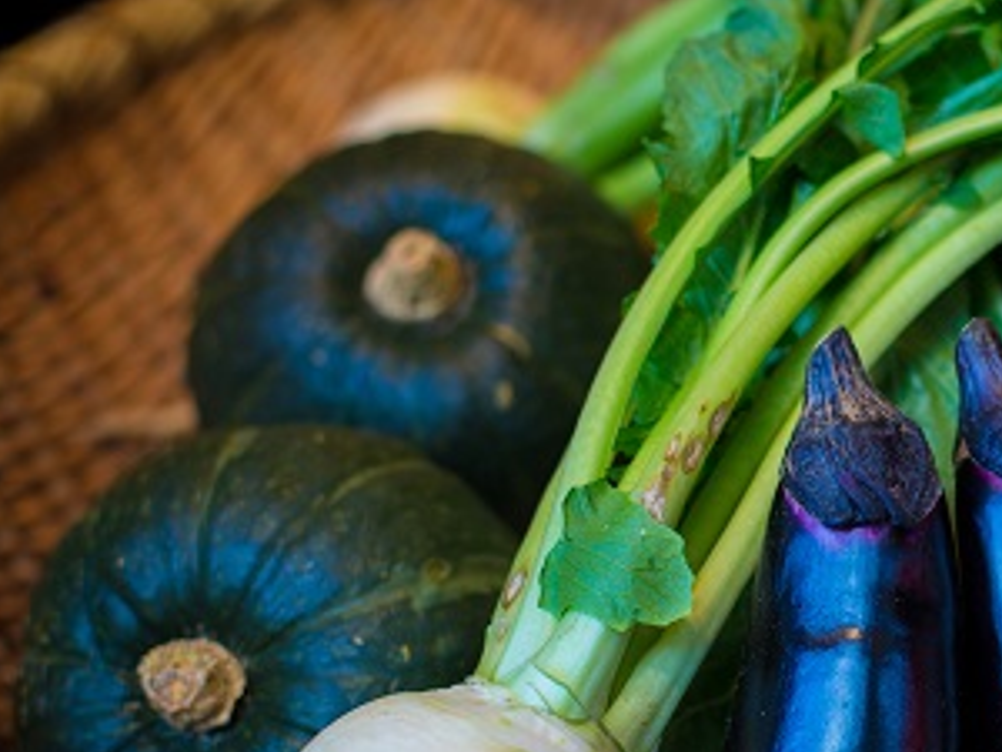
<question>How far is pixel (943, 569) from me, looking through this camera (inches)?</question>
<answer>23.8 inches</answer>
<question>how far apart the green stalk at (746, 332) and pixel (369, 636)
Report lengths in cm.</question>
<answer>10.4 centimeters</answer>
